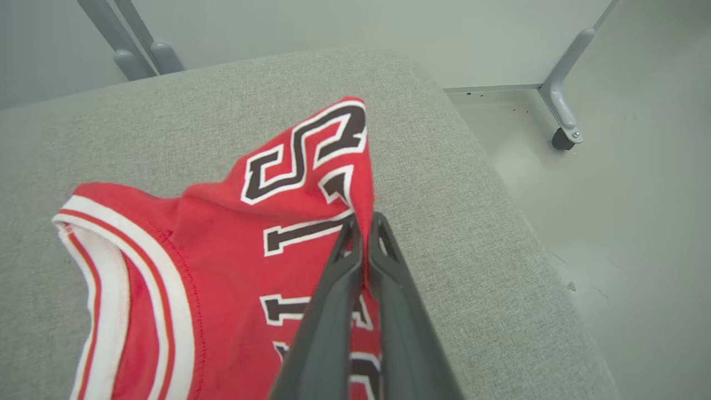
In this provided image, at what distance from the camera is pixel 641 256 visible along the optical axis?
0.55m

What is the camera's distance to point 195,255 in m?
0.16

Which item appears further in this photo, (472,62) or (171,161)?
(472,62)

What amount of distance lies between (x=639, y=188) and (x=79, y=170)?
3.279 ft

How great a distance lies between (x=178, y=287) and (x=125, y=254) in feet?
0.13

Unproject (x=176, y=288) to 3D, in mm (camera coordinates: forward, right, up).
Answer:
(158, -105, -53)

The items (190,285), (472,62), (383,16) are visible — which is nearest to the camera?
(190,285)

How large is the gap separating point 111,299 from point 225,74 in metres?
0.25

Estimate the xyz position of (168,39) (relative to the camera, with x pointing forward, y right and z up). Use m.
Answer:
(0.517, -0.364, 0.311)

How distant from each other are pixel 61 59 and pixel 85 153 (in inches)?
17.71

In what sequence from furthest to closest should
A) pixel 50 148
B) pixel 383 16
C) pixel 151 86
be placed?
1. pixel 383 16
2. pixel 151 86
3. pixel 50 148

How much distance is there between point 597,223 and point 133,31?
101.4cm

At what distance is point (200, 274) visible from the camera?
160mm

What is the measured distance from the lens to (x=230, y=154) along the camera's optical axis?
24.3cm

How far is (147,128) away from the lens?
25.1 cm

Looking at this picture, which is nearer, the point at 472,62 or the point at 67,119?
the point at 67,119

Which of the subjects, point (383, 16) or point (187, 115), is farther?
point (383, 16)

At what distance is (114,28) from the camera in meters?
0.47

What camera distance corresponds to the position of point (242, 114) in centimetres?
27.0

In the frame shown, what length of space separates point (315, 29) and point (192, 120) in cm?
44.3

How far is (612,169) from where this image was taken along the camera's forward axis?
2.154 ft

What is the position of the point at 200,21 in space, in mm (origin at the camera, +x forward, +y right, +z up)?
(510, -296, 339)

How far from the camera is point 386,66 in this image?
0.33m
